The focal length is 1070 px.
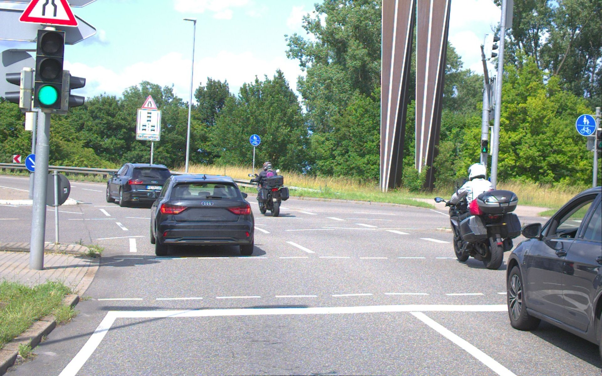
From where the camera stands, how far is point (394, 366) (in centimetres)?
855

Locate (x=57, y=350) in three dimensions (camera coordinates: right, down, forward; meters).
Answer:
(-2.06, 1.41, 9.19)

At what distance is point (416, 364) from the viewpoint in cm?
852

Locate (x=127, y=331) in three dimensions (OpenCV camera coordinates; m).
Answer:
(-1.64, 1.41, 10.31)

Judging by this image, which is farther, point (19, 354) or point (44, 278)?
point (44, 278)

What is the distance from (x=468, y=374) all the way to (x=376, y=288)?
19.0ft

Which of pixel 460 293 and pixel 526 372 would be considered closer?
pixel 526 372

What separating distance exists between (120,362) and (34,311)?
2.02 m

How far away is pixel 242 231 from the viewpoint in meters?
18.1

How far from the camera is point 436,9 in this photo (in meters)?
57.1

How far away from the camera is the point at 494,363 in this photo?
8626 mm

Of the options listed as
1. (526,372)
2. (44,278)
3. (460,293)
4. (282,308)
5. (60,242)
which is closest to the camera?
(526,372)

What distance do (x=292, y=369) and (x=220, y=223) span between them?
31.6ft

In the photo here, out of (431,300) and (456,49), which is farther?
(456,49)

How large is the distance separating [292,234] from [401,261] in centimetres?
707

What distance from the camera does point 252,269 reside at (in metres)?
16.6

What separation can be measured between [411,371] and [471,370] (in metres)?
0.47

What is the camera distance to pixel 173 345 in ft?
31.2

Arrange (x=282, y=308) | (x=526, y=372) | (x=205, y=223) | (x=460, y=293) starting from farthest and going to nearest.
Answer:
(x=205, y=223) → (x=460, y=293) → (x=282, y=308) → (x=526, y=372)

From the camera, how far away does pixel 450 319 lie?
36.6ft

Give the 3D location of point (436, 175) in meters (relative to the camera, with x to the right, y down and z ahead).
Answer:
(7.15, -0.43, 56.01)

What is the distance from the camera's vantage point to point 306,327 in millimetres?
10708

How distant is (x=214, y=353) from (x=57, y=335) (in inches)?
70.4
